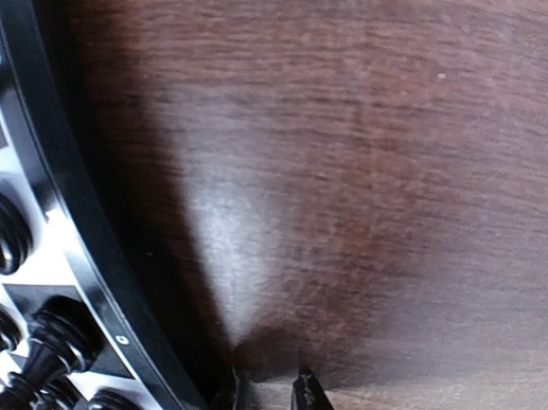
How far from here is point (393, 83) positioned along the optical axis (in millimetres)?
55

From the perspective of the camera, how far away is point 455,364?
0.08m

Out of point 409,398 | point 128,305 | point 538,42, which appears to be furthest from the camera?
point 409,398

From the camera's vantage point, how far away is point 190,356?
0.09m

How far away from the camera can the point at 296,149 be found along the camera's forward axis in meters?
0.06

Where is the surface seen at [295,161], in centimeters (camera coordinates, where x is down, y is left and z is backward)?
(-0.8, -0.4, -6.4)

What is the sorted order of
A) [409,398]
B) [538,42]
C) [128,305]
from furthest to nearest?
[409,398], [128,305], [538,42]

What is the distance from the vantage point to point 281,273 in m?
0.08

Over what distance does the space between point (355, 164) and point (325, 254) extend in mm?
20

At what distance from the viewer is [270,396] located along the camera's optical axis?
10.0 centimetres

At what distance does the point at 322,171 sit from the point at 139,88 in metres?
0.04

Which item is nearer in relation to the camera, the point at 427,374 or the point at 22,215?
the point at 22,215

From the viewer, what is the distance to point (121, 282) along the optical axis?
6.5cm

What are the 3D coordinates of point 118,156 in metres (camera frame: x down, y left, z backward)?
(-0.010, 0.033, -0.070)

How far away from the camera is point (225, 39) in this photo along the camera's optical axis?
0.183 feet

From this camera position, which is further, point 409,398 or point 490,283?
point 409,398

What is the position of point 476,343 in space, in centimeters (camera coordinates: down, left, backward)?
(3.6, -5.2, -7.8)

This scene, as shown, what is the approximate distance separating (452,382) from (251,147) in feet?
0.28

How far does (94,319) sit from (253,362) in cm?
4.4

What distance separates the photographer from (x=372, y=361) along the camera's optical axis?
8.5 centimetres

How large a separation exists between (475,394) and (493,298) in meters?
0.04

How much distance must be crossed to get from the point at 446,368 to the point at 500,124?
0.215 feet

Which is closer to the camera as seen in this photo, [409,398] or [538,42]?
[538,42]
